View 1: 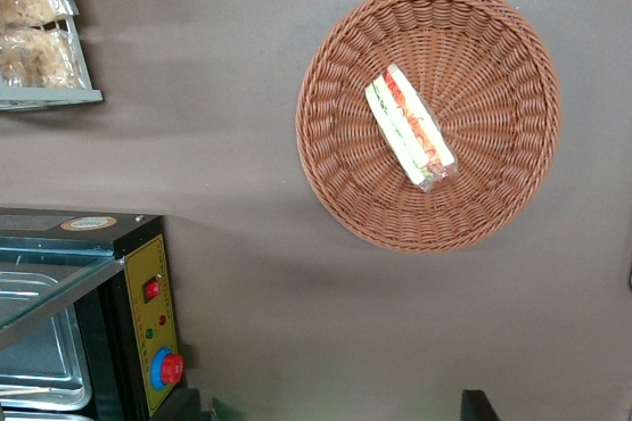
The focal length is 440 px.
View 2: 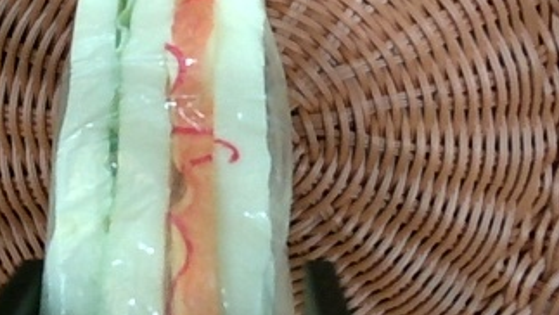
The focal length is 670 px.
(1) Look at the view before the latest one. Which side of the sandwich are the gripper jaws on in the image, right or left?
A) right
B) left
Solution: B
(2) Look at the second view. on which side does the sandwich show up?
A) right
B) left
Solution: B
